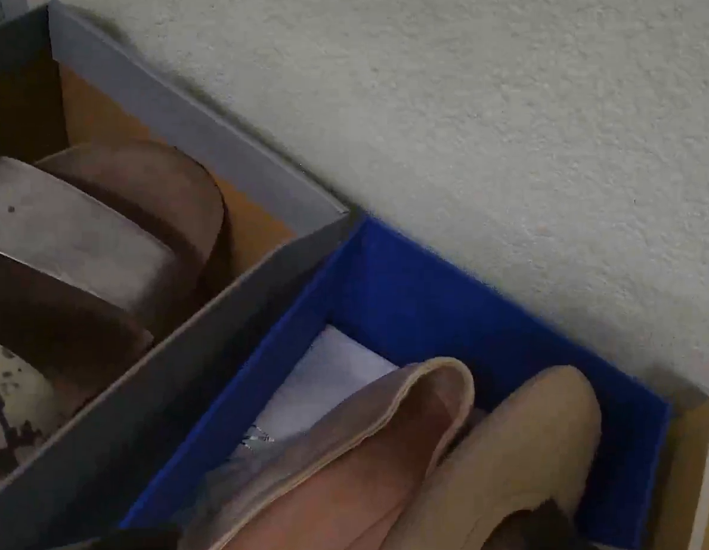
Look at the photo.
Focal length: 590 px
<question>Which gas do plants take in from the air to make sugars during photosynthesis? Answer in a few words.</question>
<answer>Carbon dioxide</answer>
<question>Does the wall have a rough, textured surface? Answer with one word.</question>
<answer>Yes</answer>
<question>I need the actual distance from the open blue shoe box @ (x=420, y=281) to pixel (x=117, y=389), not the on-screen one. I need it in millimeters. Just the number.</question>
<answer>155</answer>
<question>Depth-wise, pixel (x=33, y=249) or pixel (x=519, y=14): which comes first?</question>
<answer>pixel (x=33, y=249)</answer>
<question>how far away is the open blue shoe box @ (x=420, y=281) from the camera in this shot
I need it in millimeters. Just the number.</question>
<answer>278</answer>
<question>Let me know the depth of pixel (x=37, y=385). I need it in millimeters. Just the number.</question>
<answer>175</answer>
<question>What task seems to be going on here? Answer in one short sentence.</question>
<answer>Shoes seem to be being put into or taken out of boxes.</answer>
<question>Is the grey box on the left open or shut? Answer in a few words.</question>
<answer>It is open.</answer>
